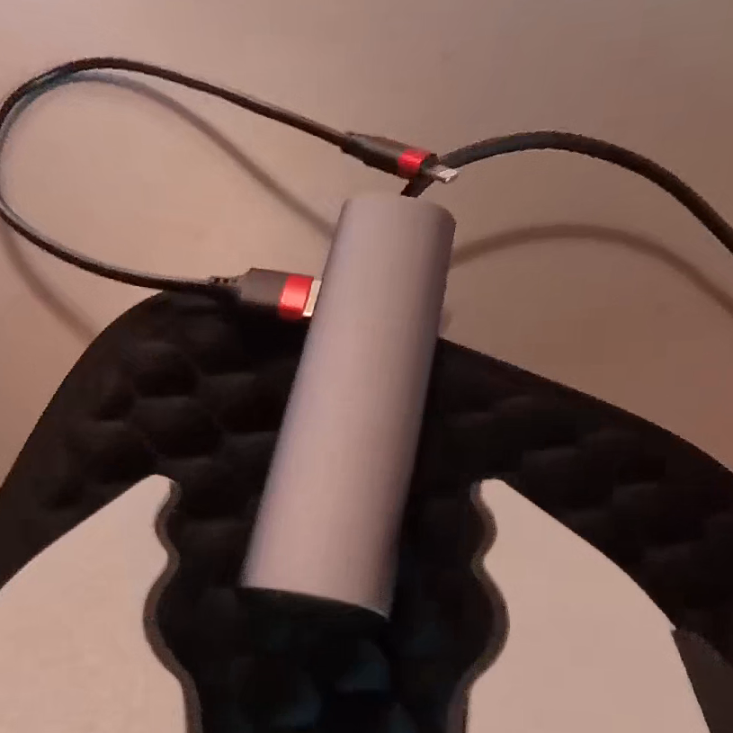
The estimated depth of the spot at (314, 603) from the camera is 12.8 centimeters.
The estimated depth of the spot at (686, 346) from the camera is 21.8 centimeters.
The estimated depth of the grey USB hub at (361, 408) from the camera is 14.6 centimeters.
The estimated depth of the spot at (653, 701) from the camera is 7.7 centimeters.
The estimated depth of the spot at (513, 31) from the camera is 27.6 centimeters.
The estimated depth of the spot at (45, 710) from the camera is 7.0 centimeters.
